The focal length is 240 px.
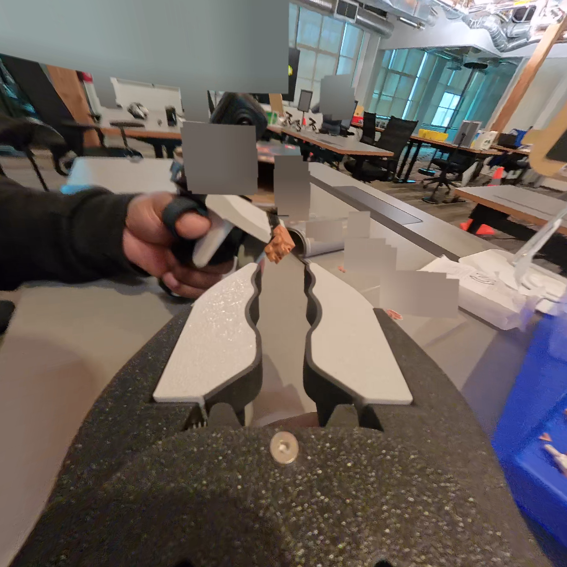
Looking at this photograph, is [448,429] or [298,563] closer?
[298,563]

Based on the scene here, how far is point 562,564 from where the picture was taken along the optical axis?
13.6cm

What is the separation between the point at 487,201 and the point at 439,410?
1790mm

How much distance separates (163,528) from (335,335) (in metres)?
0.06

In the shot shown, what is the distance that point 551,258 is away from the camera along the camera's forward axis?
1.41 meters

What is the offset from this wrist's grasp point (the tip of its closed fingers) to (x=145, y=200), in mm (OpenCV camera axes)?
(-123, -64, 67)

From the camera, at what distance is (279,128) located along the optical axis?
10.037ft

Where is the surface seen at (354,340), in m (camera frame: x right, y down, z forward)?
(0.024, 0.019, 0.081)

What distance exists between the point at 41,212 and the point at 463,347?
0.46 metres

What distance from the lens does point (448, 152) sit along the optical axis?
3786 mm

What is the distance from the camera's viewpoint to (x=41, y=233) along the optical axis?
0.23m

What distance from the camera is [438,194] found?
4.16m

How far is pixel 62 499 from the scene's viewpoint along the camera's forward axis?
1.77 inches

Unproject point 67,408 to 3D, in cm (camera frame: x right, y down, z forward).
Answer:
(-15.2, 8.8, 16.7)

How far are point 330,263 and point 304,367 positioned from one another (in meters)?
0.29

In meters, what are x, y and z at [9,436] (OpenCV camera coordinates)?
(-0.174, 0.097, 0.151)

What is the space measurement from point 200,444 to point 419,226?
1.976ft

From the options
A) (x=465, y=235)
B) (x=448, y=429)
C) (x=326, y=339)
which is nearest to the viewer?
(x=448, y=429)

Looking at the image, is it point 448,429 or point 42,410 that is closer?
point 448,429

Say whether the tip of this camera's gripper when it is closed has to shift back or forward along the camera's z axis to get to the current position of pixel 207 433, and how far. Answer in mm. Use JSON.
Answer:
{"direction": "back", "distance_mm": 92}

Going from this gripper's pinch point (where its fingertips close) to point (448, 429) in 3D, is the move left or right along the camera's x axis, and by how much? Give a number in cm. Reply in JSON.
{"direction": "right", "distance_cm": 4.0}

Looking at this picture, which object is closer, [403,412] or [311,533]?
[311,533]

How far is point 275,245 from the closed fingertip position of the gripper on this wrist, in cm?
1.5

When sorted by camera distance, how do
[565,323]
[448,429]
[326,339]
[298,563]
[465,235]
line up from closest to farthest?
[298,563] → [448,429] → [326,339] → [565,323] → [465,235]

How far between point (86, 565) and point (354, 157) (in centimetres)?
287.4

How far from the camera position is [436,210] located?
11.371 ft

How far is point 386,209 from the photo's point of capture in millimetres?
591
